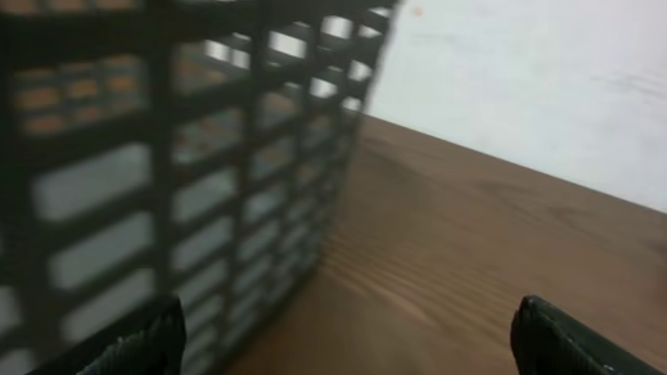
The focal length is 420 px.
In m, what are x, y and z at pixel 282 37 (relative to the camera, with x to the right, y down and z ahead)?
(-0.017, -0.049, 0.135)

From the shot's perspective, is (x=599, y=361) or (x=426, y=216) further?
(x=426, y=216)

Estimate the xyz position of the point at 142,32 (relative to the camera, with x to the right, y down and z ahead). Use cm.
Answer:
(-4.1, -3.4, 9.0)

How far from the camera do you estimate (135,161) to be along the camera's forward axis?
4.20 inches

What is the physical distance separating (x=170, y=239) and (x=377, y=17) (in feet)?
0.446

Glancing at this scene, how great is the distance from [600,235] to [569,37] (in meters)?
0.243

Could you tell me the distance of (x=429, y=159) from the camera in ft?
1.843

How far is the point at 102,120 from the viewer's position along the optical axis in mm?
93

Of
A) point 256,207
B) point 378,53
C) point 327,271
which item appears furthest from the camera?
point 327,271

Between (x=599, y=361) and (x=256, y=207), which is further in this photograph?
(x=256, y=207)

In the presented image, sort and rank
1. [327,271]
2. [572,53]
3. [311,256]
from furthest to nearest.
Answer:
[572,53]
[327,271]
[311,256]

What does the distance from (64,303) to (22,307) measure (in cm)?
1.1

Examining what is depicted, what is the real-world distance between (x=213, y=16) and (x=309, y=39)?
0.168ft

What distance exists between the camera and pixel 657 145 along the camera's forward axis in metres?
0.509

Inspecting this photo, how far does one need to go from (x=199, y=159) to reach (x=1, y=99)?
2.29 inches

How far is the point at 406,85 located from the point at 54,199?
577 millimetres

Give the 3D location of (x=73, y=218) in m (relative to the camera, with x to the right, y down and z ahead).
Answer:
(-0.061, 0.007, 0.099)

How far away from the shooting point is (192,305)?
171mm

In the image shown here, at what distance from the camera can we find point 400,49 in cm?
60.1

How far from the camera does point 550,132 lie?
55.9cm

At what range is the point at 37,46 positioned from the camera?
74 mm

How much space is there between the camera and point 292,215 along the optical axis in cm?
21.7

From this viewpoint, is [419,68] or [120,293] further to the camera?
[419,68]
